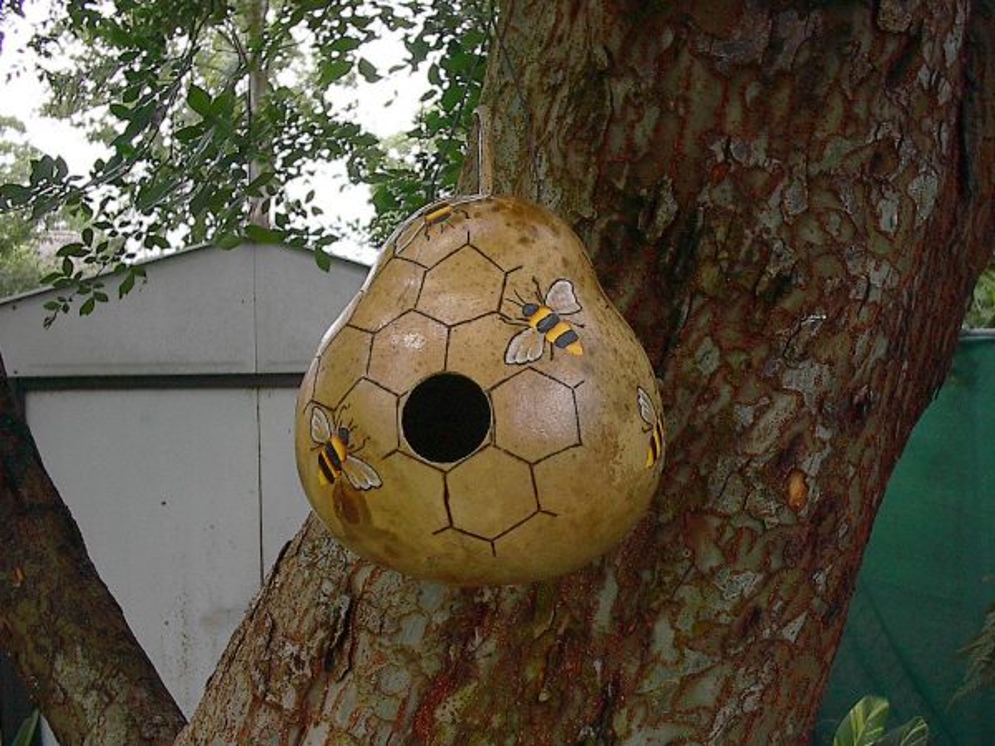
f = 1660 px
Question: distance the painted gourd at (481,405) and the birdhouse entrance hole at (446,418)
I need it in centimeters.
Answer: 2.0cm

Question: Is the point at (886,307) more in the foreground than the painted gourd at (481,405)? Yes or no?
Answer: no

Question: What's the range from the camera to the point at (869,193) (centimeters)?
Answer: 101.0cm

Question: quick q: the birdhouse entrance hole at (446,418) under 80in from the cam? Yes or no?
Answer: yes

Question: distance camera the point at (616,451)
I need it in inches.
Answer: 32.3in

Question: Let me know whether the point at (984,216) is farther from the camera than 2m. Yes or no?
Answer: no

